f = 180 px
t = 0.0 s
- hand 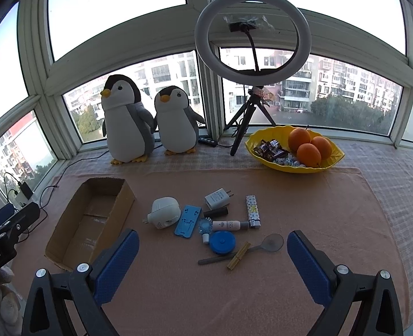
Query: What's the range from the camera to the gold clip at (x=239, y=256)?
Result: approximately 27.7 cm
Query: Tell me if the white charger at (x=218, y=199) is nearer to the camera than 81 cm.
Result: yes
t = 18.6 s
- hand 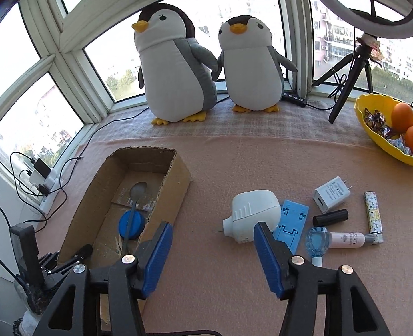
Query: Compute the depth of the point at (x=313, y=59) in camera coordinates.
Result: approximately 29.8 cm
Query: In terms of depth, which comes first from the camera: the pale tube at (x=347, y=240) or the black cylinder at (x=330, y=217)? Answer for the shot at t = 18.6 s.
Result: the pale tube
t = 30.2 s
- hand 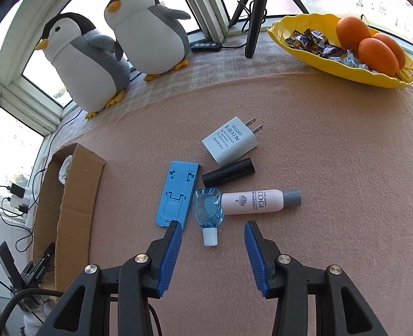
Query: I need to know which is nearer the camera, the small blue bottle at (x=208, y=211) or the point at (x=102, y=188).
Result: the small blue bottle at (x=208, y=211)
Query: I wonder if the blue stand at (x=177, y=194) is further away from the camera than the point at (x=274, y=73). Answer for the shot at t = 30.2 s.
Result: no
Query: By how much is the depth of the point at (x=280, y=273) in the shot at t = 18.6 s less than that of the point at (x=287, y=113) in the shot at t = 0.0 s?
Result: 50.9 cm
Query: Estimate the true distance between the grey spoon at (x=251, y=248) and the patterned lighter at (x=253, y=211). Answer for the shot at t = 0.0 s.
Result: approximately 8.2 cm
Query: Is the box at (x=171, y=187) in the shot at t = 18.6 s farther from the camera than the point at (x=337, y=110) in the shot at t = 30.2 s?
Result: yes
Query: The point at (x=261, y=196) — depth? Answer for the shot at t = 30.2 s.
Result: approximately 14.3 cm
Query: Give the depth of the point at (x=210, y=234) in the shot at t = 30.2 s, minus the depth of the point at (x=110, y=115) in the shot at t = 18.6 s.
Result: -46.4 cm
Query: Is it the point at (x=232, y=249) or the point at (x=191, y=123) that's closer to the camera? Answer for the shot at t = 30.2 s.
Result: the point at (x=232, y=249)
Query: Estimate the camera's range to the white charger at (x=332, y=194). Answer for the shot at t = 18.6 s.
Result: approximately 18.8 cm
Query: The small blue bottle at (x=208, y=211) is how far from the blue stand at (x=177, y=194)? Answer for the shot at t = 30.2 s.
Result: approximately 4.5 cm
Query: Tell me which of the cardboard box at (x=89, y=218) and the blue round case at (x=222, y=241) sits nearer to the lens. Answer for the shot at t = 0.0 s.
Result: the blue round case
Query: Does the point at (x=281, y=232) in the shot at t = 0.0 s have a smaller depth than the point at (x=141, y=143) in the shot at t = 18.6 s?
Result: yes
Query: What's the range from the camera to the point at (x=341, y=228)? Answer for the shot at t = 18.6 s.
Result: approximately 17.5 cm
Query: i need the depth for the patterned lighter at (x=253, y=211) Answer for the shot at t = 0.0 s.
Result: approximately 35.3 cm
